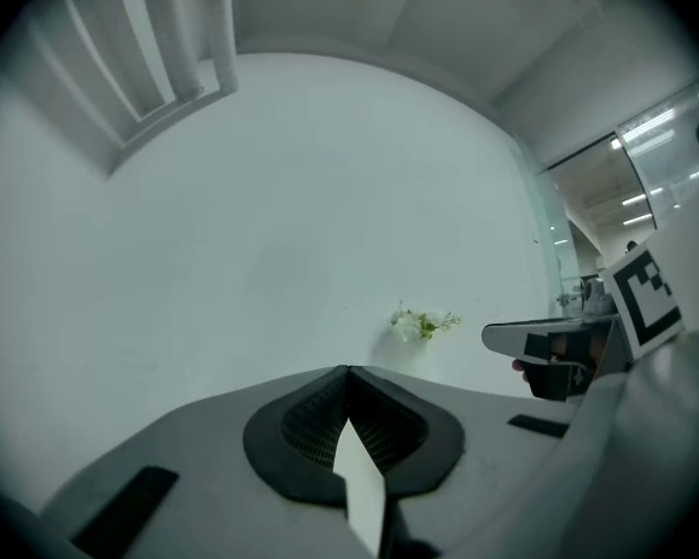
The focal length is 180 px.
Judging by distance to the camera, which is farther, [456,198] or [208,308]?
[456,198]

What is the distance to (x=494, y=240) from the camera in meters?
0.740

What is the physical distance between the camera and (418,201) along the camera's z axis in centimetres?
63.9

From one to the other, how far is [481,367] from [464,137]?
1258mm

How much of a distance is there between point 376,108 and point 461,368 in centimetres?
119.8

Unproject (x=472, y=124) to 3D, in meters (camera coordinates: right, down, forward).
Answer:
(0.872, -1.087, 0.899)

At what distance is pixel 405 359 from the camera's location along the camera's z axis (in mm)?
440

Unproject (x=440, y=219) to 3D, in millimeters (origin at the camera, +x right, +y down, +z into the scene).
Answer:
(357, -237, 656)

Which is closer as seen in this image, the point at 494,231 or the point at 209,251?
the point at 209,251

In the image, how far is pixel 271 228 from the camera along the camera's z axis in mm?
492

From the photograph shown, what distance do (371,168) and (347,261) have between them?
0.370 meters

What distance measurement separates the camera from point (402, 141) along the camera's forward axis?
66.7 cm

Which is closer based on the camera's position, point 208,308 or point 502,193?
point 208,308

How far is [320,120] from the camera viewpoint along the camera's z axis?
57.9cm

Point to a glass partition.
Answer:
(635, 163)

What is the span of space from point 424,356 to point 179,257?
2.408 ft

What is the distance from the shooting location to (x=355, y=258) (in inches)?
21.52

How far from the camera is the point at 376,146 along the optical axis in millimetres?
624
